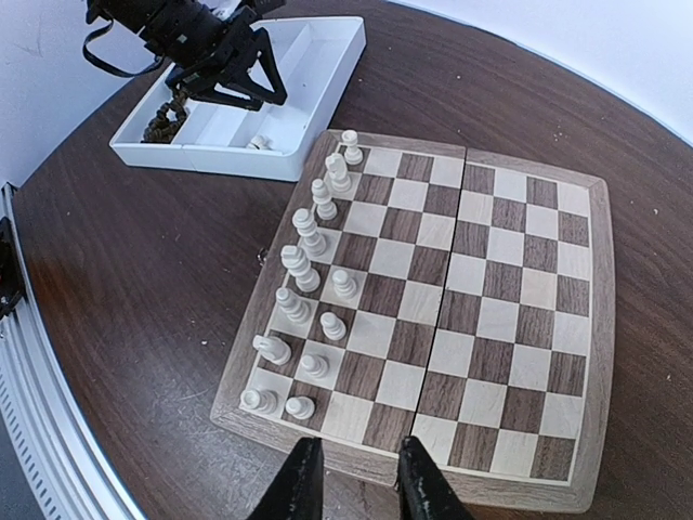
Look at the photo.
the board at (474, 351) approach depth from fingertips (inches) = 5.2
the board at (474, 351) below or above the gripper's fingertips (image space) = above
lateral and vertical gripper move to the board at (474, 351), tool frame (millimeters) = right: 84, down: 70
